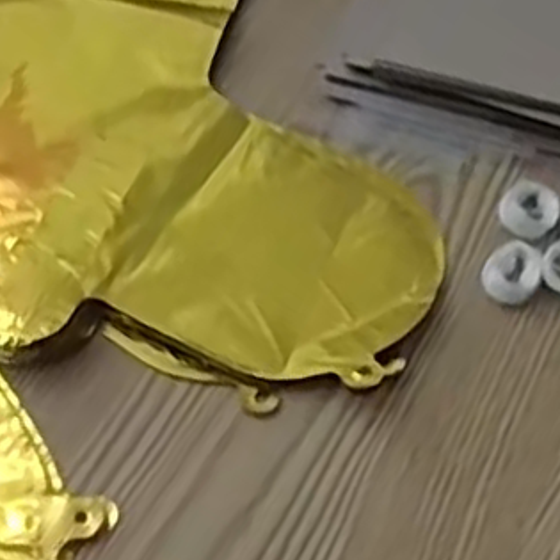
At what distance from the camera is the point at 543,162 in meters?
0.48

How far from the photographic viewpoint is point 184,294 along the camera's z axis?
0.43 m

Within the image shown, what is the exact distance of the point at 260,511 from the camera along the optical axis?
383mm

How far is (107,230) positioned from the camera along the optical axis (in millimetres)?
450

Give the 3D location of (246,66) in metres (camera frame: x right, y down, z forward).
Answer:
(-0.017, -0.101, 0.524)

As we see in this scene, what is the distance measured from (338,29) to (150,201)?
144 millimetres

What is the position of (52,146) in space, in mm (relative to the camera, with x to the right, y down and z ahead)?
(-101, -59, 479)

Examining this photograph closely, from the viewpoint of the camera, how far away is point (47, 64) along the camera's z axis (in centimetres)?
51.3

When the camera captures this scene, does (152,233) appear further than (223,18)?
No

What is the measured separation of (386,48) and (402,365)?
0.590 feet

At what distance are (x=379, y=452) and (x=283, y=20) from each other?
24.6 cm

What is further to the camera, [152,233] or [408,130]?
[408,130]

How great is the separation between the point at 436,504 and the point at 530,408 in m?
0.06

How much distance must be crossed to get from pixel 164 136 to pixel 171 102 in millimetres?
23

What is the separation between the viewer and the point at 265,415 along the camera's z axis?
40.8 centimetres

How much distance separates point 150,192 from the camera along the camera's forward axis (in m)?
0.47

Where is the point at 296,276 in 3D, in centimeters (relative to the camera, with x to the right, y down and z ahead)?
(0.6, -0.1, 44.0)

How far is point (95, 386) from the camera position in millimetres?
418

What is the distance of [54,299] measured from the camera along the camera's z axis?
0.42 meters

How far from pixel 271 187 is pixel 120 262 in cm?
7.7
